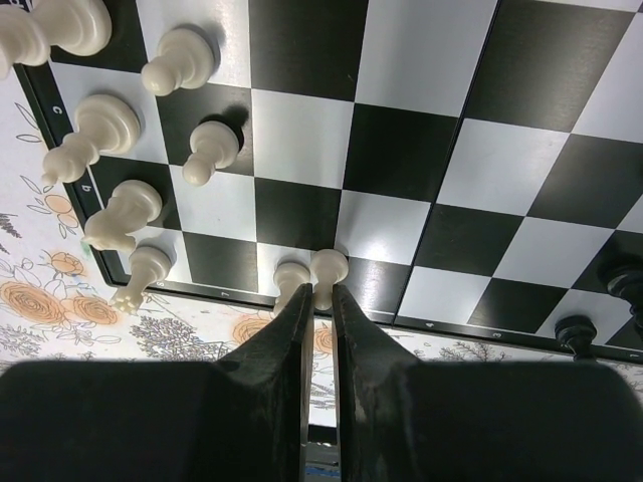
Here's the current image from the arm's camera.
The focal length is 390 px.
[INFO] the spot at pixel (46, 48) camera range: 9.3 cm.
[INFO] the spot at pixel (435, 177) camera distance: 13.2 cm.
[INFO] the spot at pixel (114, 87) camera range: 12.4 cm.
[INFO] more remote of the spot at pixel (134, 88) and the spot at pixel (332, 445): The spot at pixel (332, 445).
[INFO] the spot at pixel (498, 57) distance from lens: 10.5 cm.
